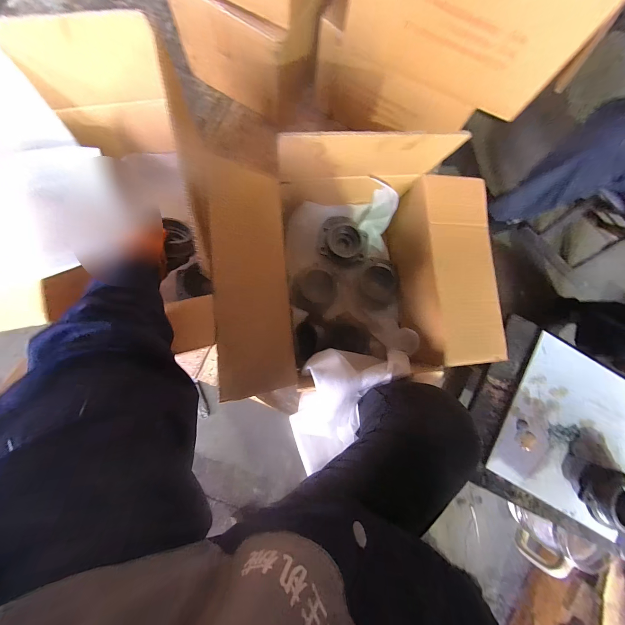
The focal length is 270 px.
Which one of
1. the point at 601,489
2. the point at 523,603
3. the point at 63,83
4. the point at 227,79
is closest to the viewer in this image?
the point at 63,83

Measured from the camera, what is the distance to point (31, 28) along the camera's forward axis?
334 mm

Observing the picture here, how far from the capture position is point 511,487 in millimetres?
528

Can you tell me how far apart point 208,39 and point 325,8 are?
0.266 metres

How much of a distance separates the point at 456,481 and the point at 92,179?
2.375ft

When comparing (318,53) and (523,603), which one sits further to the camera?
(523,603)

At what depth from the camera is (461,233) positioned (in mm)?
522

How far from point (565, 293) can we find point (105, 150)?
139.8cm

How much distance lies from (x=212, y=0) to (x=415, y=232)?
0.607 m

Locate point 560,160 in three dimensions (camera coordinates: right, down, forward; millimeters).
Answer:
(511, -313, 549)

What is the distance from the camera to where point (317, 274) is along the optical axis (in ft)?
1.963

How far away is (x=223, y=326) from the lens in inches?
14.91

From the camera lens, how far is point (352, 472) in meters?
0.380

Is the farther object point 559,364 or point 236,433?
point 236,433

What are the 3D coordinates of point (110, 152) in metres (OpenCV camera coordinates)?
(-0.415, -0.329, 0.547)

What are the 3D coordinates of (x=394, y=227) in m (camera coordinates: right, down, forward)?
(0.204, -0.212, 0.662)

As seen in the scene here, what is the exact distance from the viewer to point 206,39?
1.983 ft

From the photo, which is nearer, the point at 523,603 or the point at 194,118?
the point at 194,118

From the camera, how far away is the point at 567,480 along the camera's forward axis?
1.758ft

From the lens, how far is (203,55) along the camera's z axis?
2.152 feet

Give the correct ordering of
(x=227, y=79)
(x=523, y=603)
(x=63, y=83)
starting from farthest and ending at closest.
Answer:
1. (x=523, y=603)
2. (x=227, y=79)
3. (x=63, y=83)

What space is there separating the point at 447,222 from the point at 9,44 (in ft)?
2.277

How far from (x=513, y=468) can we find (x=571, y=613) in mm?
593
